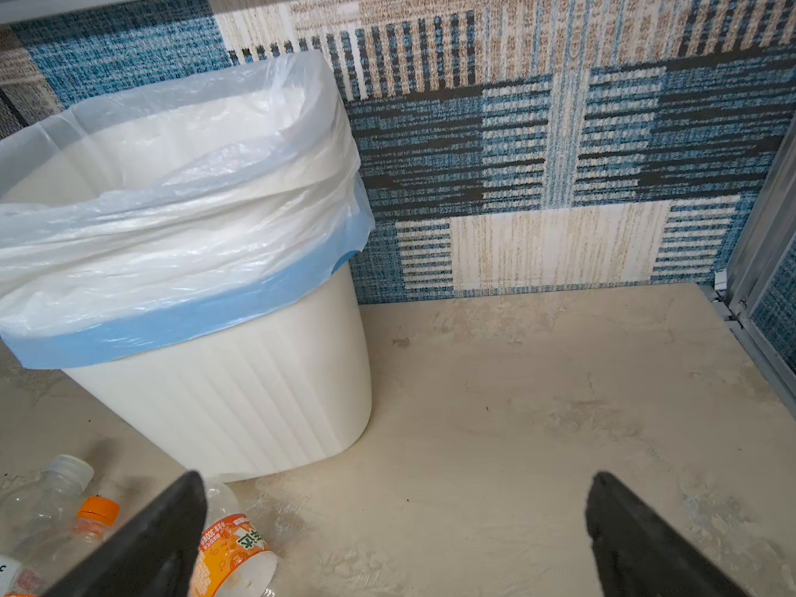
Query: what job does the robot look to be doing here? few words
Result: Probably putting bottles in the bin
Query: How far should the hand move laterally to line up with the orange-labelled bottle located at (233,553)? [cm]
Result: Left 12.0cm.
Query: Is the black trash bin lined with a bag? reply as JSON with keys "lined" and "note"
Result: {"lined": true, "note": "the bin is white, not black"}
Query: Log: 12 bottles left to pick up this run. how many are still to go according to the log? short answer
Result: 12 bottles
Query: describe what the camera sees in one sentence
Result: A white bin with a plastic liner stands on a beige, stained-looking surface in front of a blue and cream patterned backing, with a few plastic bottles at the lower left and two dark gripper fingers at the bottom edge.
